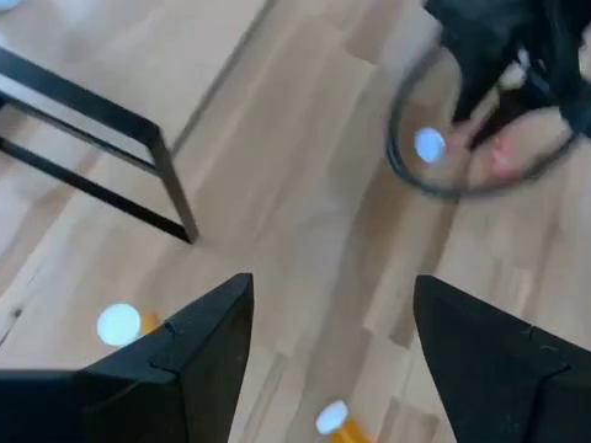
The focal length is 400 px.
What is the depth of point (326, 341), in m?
0.328
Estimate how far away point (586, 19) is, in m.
0.235
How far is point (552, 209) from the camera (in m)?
0.393
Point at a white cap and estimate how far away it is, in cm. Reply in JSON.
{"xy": [121, 319], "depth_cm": 31.0}
